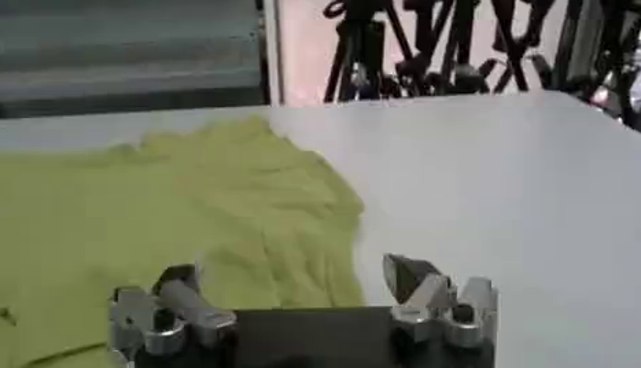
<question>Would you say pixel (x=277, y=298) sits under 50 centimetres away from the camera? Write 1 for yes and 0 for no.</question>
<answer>1</answer>
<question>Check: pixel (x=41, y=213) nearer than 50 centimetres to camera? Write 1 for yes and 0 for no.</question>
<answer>1</answer>
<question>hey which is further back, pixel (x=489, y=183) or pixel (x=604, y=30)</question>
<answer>Pixel (x=604, y=30).</answer>
